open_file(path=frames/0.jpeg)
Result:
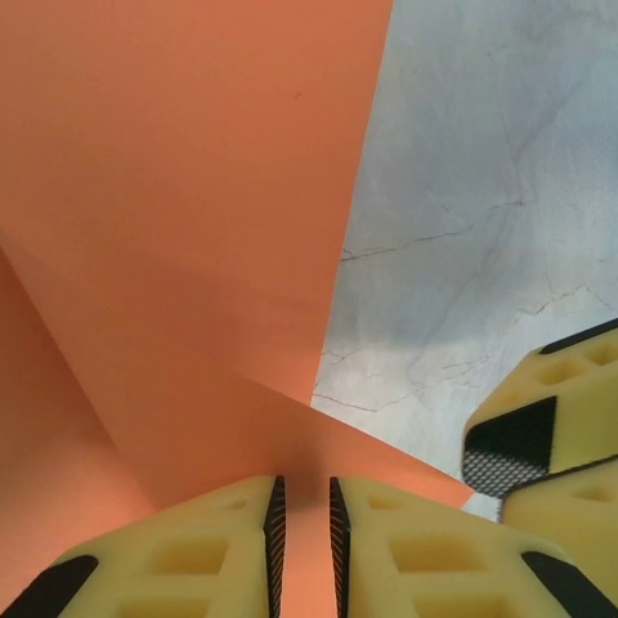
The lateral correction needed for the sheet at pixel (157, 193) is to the left.
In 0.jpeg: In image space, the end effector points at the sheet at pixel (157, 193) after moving up.
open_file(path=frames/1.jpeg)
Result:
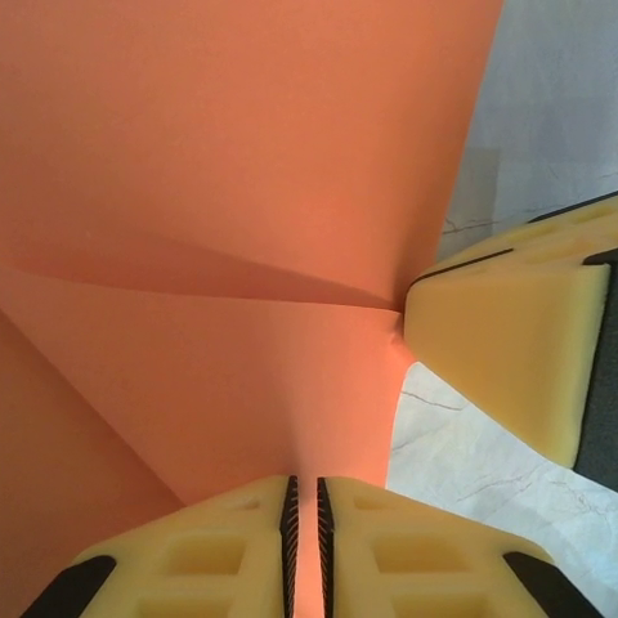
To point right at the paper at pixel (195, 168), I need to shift 0.017 m left and 0.058 m up.
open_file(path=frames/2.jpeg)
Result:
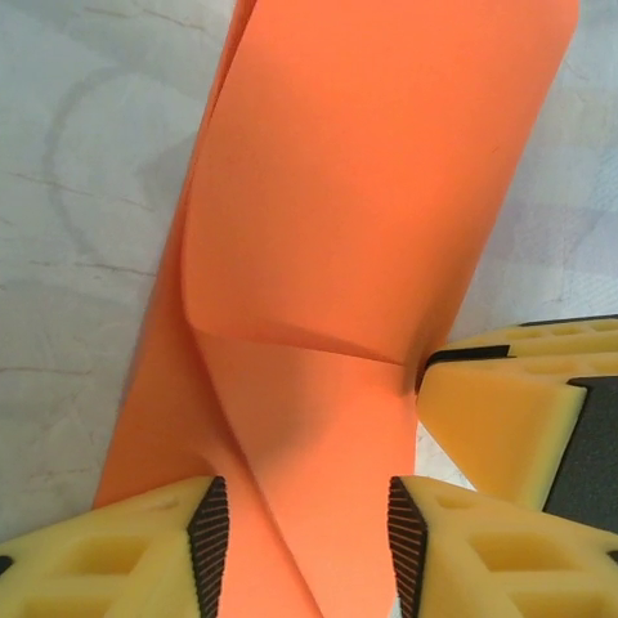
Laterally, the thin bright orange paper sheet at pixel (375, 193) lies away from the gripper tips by 0.015 m right.
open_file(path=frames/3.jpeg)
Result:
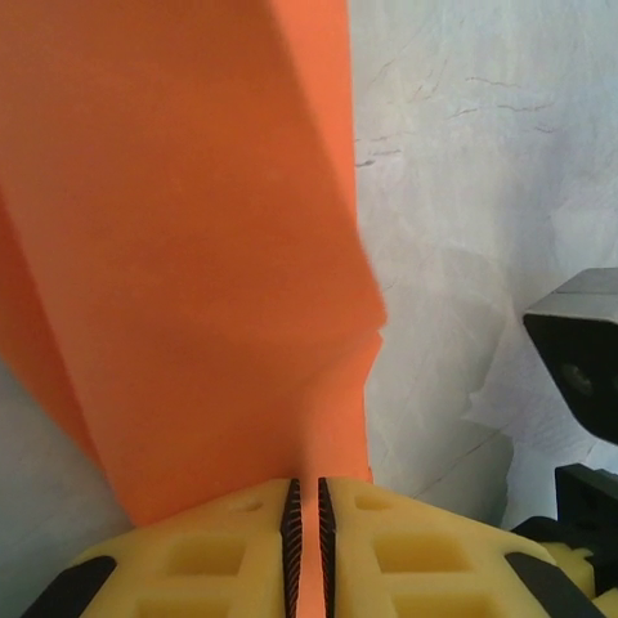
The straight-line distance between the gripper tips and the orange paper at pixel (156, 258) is 0.054 m.
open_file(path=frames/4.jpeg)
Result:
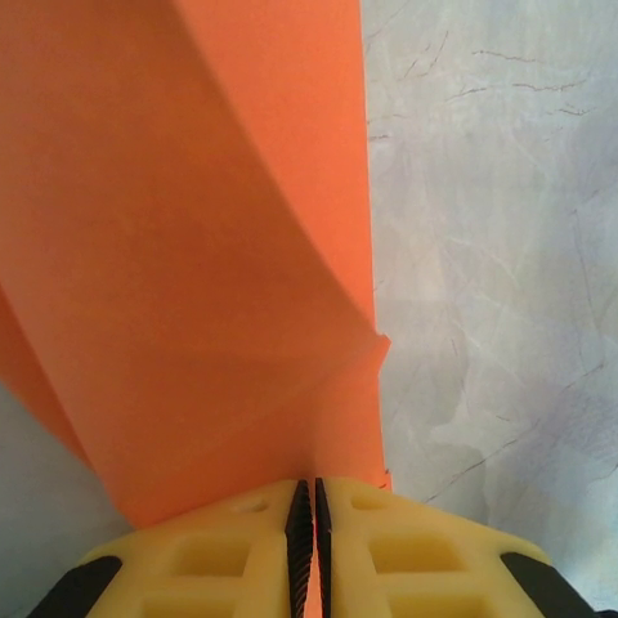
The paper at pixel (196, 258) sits 0.051 m from the gripper's fingertips.
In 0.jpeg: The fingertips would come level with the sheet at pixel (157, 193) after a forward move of 0.035 m.
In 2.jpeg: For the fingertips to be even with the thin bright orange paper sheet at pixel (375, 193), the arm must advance 0.039 m.
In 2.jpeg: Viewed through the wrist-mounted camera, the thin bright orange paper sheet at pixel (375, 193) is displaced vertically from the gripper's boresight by 0.048 m up.
